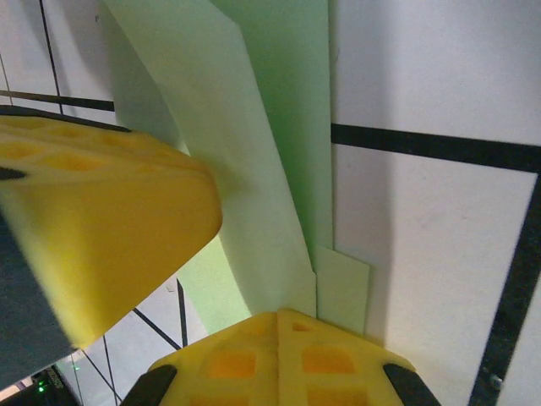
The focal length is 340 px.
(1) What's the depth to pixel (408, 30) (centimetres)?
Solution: 5.5 cm
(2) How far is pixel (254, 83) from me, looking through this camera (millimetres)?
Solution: 77 mm
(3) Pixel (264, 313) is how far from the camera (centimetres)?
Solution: 8.8 cm
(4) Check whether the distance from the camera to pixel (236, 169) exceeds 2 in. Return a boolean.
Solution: True
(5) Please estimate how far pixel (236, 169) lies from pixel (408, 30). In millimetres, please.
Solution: 50 mm
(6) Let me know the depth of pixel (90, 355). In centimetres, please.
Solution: 26.4 cm
